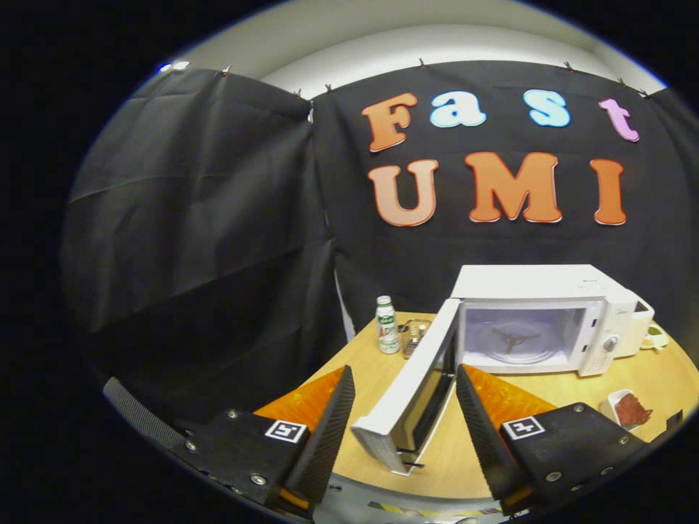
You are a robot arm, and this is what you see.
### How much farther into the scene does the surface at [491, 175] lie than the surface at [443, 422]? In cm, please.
34.5

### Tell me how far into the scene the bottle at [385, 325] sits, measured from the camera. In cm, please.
59.4

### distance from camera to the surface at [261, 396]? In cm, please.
74.4

